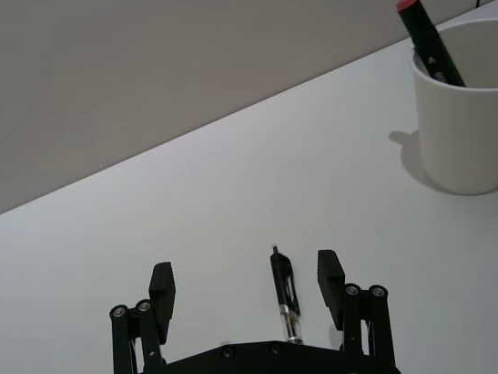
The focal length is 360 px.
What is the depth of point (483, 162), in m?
0.248
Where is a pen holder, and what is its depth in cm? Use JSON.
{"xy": [471, 123], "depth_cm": 22.8}
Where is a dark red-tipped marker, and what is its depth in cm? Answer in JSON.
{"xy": [428, 45], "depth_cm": 24.5}
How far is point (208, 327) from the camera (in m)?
0.267
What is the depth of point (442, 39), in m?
0.264
